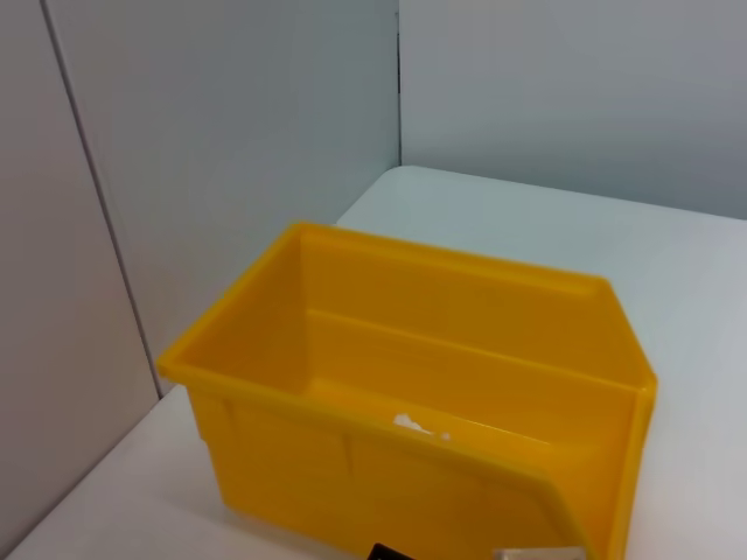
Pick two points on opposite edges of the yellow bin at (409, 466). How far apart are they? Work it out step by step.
Real span ≈ 24.1 cm
Edge pixels: (161, 356), (644, 448)
Span in the image = √((644 - 161)² + (448 - 356)²) = 492 px
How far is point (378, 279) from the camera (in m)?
0.415
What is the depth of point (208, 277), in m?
0.499
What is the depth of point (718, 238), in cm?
61.5
